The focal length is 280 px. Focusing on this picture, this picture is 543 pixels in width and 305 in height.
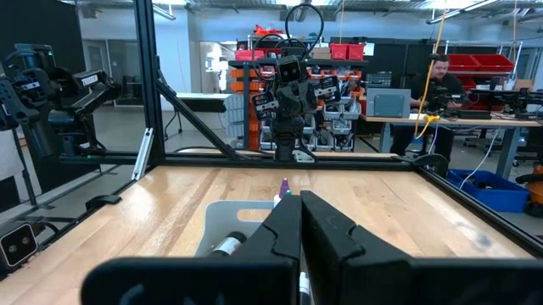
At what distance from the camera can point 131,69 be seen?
190.74 inches

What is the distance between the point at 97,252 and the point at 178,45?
5123mm

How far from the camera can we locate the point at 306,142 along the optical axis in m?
2.40

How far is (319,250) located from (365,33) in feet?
17.79

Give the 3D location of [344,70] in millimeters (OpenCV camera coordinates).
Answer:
(592, -693, 2293)

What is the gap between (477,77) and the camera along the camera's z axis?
417.6 cm

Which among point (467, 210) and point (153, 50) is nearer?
point (467, 210)

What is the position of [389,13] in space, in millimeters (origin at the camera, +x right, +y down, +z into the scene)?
(2017, -2430, 4714)

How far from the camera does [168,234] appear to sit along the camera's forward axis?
0.45 metres

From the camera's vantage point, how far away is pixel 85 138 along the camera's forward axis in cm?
78.5

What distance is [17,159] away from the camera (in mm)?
2171

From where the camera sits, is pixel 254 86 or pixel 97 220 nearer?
pixel 97 220

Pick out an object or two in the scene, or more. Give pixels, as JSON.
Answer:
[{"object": "person", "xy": [439, 80]}]

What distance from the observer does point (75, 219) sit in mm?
492

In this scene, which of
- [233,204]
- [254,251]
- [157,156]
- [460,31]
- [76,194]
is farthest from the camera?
[460,31]

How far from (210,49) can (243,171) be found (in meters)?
4.71

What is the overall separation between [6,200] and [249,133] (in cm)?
201.3

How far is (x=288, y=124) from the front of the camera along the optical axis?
28.91 inches
